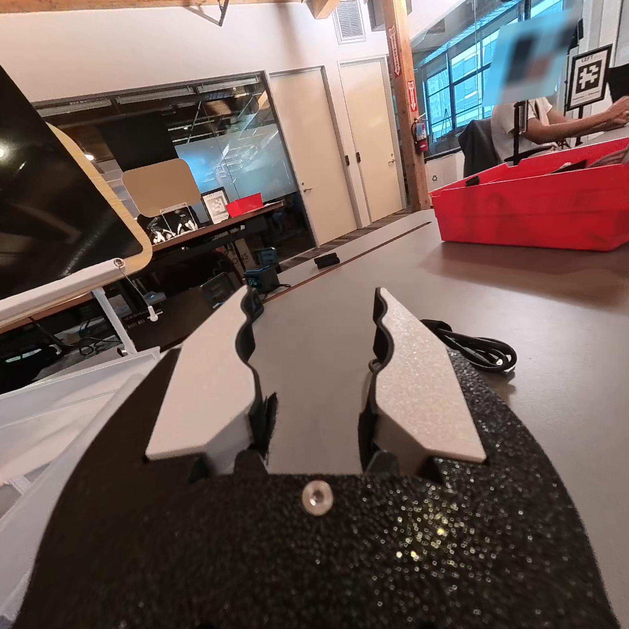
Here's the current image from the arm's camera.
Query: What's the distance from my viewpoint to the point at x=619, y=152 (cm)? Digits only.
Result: 36.6
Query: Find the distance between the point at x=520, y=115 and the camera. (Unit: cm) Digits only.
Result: 151.2
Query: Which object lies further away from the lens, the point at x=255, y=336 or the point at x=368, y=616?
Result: point at x=255, y=336
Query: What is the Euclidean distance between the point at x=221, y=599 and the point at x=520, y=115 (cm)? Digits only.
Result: 223.5
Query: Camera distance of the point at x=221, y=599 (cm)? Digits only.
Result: 3.9
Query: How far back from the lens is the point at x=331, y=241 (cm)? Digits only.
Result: 456.0
